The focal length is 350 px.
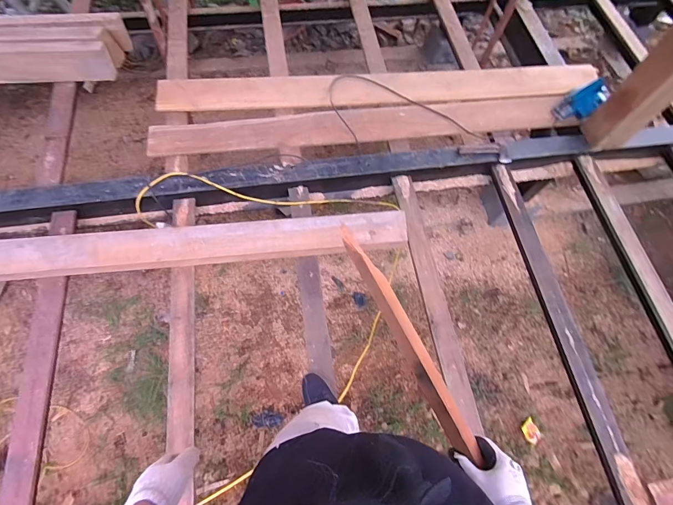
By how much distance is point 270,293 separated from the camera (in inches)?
93.53

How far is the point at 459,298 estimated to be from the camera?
242.3cm

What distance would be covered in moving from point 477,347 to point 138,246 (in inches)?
80.97

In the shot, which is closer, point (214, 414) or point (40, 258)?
point (40, 258)

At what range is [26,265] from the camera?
142.6cm

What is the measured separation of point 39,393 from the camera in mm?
1303

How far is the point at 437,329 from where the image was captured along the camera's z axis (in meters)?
1.436

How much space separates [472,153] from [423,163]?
0.256 m

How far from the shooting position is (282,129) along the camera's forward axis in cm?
163.6

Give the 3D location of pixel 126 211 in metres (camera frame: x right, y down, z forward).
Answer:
(-0.978, -0.193, 1.613)

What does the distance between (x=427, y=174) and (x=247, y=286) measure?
1396mm

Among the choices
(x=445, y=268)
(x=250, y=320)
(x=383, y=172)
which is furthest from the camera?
(x=445, y=268)

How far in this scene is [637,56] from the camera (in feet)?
6.742

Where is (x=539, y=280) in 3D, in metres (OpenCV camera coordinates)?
(0.920, 0.124, 1.568)

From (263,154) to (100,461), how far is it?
7.276 ft

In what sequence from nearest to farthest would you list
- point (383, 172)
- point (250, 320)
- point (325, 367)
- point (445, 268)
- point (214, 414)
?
point (325, 367) → point (383, 172) → point (214, 414) → point (250, 320) → point (445, 268)

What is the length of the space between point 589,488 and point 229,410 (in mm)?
2141

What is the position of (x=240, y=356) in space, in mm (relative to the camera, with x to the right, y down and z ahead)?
(-607, 657, 2186)

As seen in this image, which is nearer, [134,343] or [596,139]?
[596,139]

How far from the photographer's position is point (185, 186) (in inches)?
60.02

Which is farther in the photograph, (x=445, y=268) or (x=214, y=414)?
(x=445, y=268)

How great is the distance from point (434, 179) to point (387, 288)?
1.290 meters

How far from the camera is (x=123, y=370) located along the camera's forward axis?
2147 millimetres
